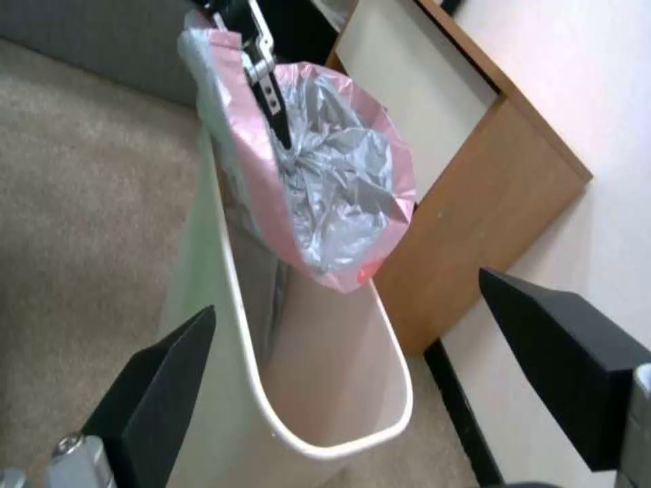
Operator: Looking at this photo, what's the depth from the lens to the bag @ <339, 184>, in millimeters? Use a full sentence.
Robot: From the viewpoint of this photo, the bag @ <339, 184> is 347 millimeters away.
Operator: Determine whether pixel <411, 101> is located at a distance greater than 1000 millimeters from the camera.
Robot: no
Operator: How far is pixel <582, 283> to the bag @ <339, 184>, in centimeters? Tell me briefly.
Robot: From pixel <582, 283> to the bag @ <339, 184> it is 51.1 centimeters.
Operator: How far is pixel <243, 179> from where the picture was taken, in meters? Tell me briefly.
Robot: Pixel <243, 179> appears at a camera distance of 0.219 meters.
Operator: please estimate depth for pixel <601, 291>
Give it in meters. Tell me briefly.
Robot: Pixel <601, 291> sits 0.560 meters from the camera.
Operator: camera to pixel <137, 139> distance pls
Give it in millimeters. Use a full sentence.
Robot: Relative to the camera, pixel <137, 139> sits at a depth of 651 millimeters.
